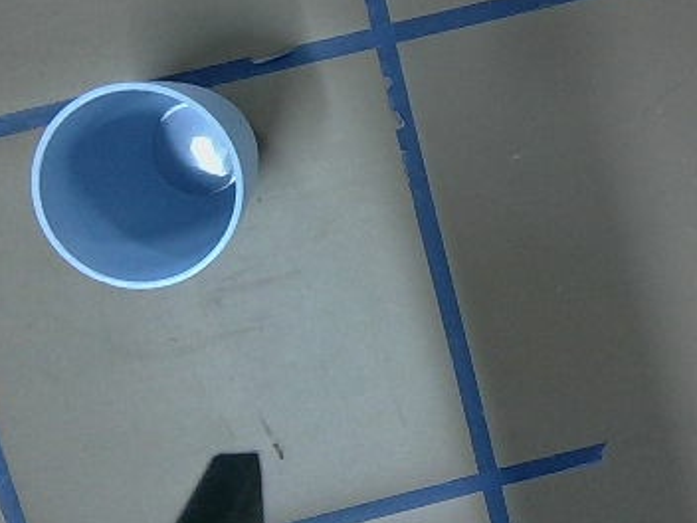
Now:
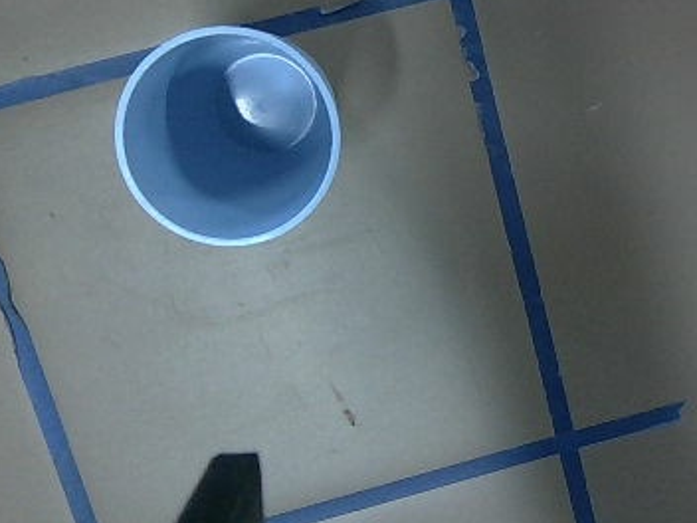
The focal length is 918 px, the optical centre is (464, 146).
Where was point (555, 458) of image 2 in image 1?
[478, 496]
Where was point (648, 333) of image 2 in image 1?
[570, 375]
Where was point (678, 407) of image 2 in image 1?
[599, 448]
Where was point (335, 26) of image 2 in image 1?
[266, 76]
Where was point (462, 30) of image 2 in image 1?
[388, 81]
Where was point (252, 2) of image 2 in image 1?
[187, 52]
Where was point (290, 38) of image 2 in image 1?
[218, 88]
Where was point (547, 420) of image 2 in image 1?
[471, 458]
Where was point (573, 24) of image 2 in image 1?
[495, 77]
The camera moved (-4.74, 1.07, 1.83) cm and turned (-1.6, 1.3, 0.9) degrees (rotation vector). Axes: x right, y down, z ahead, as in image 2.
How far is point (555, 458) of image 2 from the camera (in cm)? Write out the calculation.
Match in image 1: (478, 496)
Lens distortion: small
With the camera's turn undone = (478, 496) rotated by (1.6, -1.3, -0.9) degrees = (462, 467)
Shift in x = 462 - 555 = -93 px
Pixels from centre = 462 - 464 = -2 px
Depth = (focal length * move right - pixels from centre * move ahead) / shift = (918 * (-4.74) - (-2) * 1.83) / (-93) = (-4351.32 - (-3.66)) / (-93) = -4347.66 / (-93) = 46.7 cm
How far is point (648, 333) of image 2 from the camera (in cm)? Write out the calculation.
Match in image 1: (570, 375)
Lens distortion: small
With the camera's turn undone = (570, 375) rotated by (1.6, -1.3, -0.9) degrees = (552, 346)
Shift in x = 552 - 648 = -96 px
Pixels from centre = 552 - 464 = 88 px
Depth = (focal length * move right - pixels from centre * move ahead) / shift = (918 * (-4.74) - 88 * 1.83) / (-96) = (-4351.32 - 161.04) / (-96) = -4512.36 / (-96) = 47.0 cm
